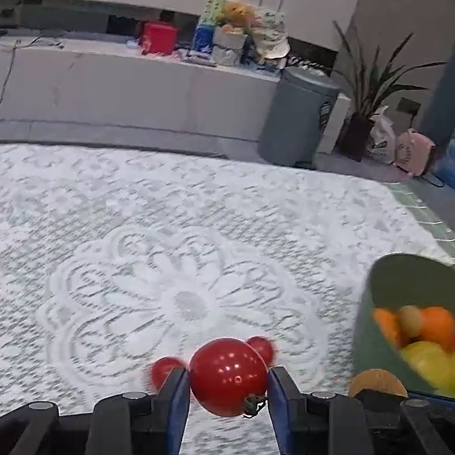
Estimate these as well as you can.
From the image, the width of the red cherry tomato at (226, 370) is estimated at 27 millimeters.
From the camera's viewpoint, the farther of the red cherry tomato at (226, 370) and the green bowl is the green bowl.
